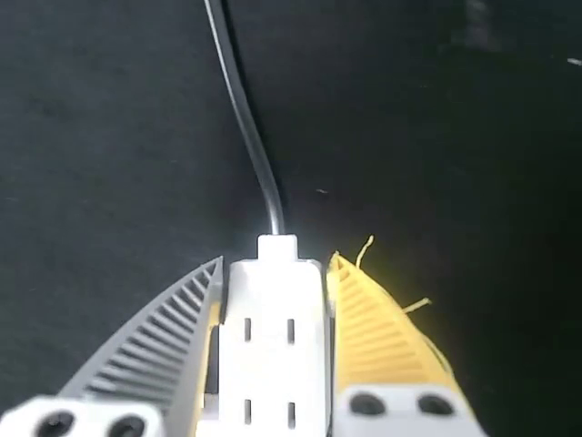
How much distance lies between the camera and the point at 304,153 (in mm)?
113

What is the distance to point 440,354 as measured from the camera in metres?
0.13

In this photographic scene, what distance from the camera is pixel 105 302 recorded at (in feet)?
0.43

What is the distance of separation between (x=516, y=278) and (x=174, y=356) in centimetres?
9.6

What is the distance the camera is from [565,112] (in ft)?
0.34

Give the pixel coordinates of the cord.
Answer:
(245, 118)

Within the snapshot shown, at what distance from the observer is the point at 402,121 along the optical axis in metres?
0.11

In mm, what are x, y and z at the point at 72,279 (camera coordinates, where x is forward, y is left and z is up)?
(130, 65, -21)

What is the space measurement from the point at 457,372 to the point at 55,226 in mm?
131

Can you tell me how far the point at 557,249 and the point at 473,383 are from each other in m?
0.05

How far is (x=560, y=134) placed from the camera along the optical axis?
0.11 metres

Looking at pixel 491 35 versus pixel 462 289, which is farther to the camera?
pixel 462 289

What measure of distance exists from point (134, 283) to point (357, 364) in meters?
0.07

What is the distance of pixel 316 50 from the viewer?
0.10 meters

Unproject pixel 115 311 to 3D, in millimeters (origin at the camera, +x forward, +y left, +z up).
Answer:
(132, 52, -31)

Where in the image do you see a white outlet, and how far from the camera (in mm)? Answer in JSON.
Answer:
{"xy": [275, 346], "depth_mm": 115}

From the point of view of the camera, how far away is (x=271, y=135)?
112mm
